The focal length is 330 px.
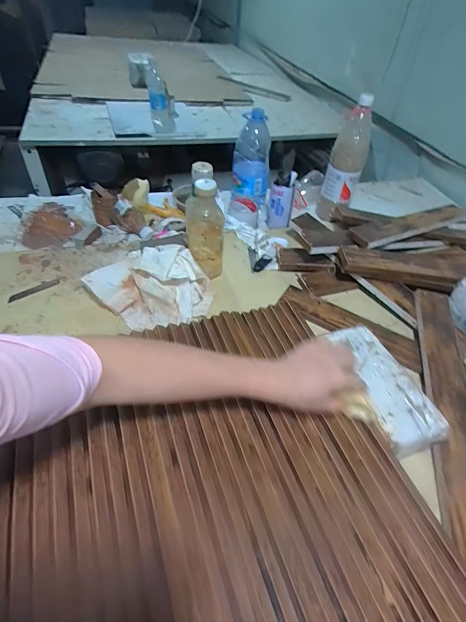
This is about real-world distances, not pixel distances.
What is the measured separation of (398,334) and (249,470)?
421mm

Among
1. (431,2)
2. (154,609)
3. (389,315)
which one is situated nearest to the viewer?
(154,609)

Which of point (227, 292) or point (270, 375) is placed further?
point (227, 292)

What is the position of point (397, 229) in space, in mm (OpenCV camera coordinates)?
(384, -190, 776)

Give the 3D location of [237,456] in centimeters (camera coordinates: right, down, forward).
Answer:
(0.6, 18.4, 42.4)

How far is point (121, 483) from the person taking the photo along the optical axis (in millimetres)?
394

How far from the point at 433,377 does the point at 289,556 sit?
371mm

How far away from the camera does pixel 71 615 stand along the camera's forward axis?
325 mm

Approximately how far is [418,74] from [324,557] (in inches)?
56.24

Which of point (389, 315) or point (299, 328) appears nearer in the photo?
point (299, 328)

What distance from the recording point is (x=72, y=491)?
1.259 feet

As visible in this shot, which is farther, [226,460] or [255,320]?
[255,320]

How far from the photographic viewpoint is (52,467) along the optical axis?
1.308 ft

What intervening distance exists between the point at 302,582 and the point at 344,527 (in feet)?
0.23

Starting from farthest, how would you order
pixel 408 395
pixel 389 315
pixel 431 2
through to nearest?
pixel 431 2 → pixel 389 315 → pixel 408 395

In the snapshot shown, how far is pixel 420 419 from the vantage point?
0.48 m

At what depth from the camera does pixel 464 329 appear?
650 millimetres

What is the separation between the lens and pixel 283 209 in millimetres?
861

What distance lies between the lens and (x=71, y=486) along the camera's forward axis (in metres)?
0.39

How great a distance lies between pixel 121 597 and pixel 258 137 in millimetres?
930

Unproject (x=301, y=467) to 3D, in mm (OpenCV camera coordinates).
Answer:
(86, 198, 422)

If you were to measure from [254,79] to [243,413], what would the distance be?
1.98 m

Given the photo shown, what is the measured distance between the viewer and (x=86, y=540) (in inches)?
14.20
